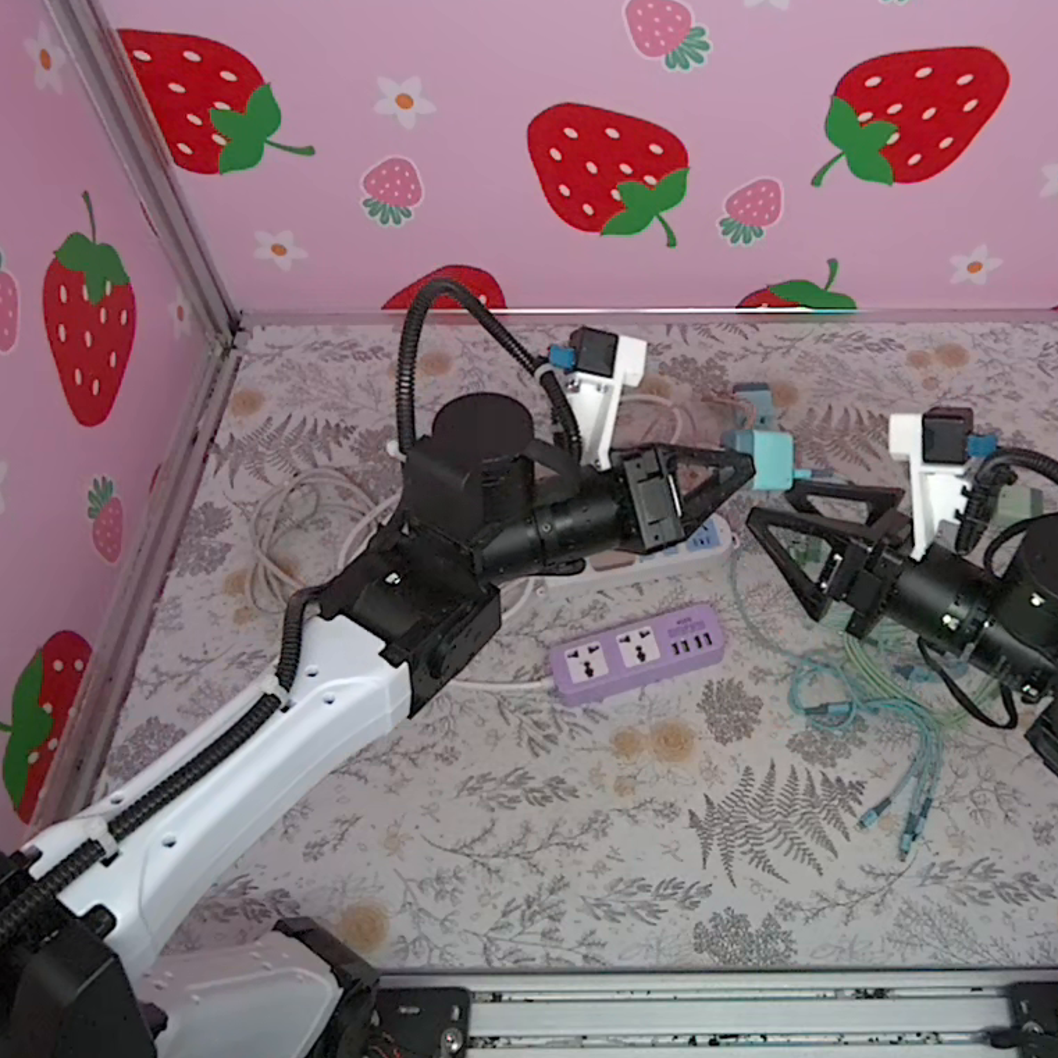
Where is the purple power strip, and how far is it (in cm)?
(620, 661), 92.6 cm
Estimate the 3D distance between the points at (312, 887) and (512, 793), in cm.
17.5
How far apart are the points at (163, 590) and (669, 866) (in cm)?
56.5
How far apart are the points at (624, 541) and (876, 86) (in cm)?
63.1
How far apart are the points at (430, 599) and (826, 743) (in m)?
0.48
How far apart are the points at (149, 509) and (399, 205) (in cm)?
43.7
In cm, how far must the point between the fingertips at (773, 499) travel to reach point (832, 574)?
8.0
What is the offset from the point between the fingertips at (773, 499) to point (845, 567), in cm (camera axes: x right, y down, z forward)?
3.5, 3.5, -7.7
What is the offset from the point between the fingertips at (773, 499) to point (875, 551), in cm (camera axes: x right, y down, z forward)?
5.0, 2.3, -8.8
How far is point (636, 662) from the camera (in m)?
0.93
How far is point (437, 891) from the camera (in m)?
0.83
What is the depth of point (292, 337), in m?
1.23
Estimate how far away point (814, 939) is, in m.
0.81
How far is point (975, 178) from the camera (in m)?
1.13
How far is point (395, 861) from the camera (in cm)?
84.6
